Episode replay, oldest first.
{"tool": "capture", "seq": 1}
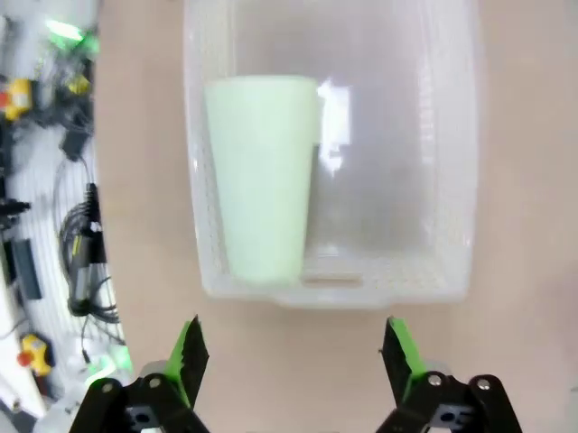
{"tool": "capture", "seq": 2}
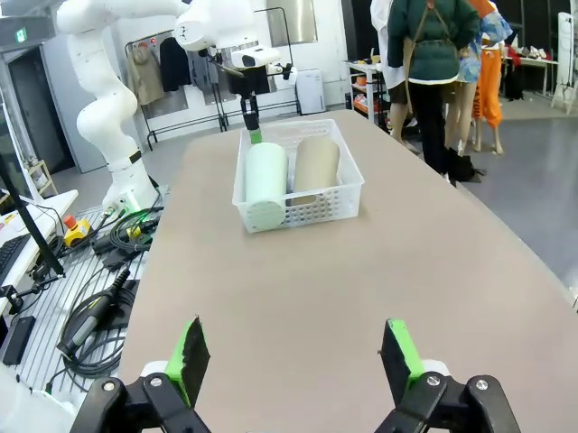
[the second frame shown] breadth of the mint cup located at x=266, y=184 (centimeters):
7.0
